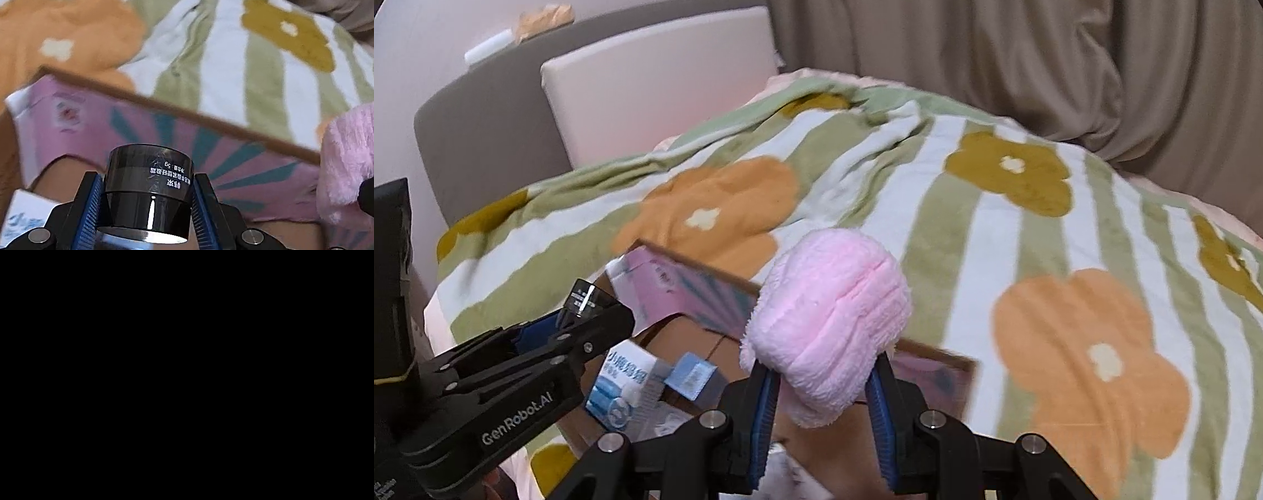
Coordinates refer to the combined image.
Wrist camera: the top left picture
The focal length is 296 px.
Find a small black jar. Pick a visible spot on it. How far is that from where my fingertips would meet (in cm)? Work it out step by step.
Where the fingertips would meet: pixel (146, 183), depth ≈ 13.1 cm
Small black jar: pixel (149, 197), depth ≈ 9.6 cm
Ahead = object depth − fingertip depth = 9.6 − 13.1 = -3.5 cm
Right of the fingertips ≈ 0.1 cm
Down from the fingertips ≈ -0.4 cm
Total distance = √(ahead² + right² + down²) = √((-3.5)² + 0.1² + (-0.4)²) = 3.5 cm
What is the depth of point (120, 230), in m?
0.098
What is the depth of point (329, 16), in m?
0.775
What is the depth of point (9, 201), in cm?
20.0
